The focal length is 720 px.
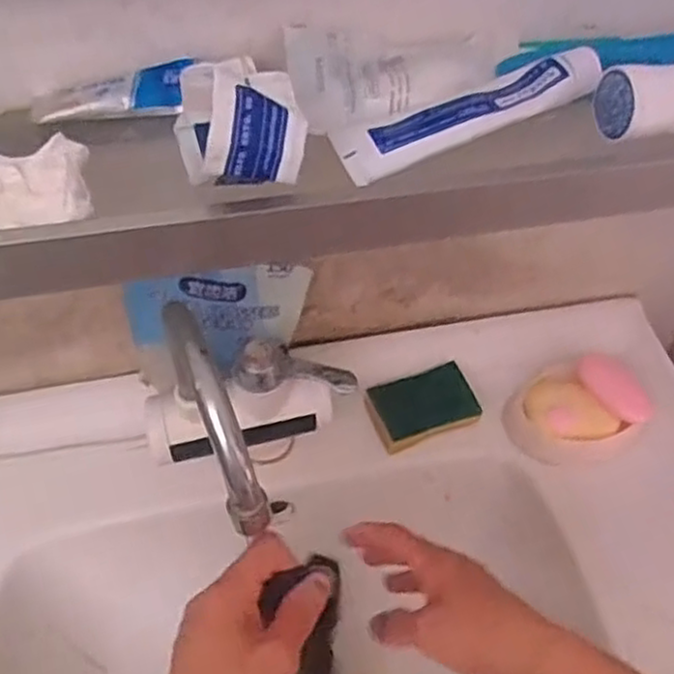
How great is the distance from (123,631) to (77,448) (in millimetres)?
174

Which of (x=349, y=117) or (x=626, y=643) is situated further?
(x=626, y=643)

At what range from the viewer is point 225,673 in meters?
0.384

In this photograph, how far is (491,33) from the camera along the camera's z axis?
46.1cm

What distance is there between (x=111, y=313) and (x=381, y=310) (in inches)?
9.60

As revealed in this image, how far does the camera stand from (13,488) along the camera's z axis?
65.8 cm

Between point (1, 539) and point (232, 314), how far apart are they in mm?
286

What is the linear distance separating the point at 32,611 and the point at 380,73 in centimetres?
52.1

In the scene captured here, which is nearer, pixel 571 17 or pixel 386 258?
pixel 571 17

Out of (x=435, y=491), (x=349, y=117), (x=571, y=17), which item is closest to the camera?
(x=349, y=117)

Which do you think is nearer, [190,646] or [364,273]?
[190,646]

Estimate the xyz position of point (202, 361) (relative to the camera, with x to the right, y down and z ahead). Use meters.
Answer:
(-0.076, 0.014, 0.408)

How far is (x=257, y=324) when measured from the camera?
0.603 metres

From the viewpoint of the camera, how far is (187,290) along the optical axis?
566 millimetres

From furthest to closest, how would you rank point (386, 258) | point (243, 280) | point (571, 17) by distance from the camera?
point (386, 258) → point (243, 280) → point (571, 17)

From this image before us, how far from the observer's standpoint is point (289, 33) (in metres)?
0.430

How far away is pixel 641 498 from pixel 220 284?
0.410 m

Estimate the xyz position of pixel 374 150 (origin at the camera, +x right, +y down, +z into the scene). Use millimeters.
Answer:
(21, -106, 408)

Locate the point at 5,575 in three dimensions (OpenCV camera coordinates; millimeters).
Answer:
(-279, 201, 615)

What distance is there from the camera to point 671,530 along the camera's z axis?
0.626 meters

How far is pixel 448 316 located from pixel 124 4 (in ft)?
1.367

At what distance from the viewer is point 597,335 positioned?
74.5 cm

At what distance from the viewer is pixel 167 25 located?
0.415 m
